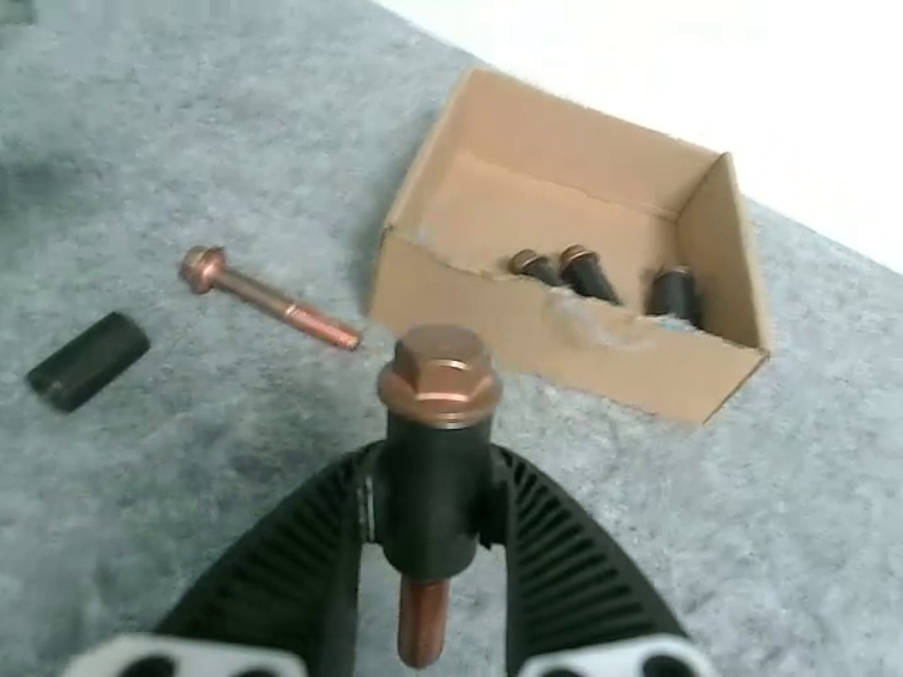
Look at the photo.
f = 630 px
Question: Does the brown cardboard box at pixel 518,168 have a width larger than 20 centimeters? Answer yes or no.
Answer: No

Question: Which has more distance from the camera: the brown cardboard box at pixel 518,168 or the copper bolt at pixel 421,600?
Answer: The brown cardboard box

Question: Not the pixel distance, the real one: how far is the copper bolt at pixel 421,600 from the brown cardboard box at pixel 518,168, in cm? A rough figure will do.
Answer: 29 centimeters

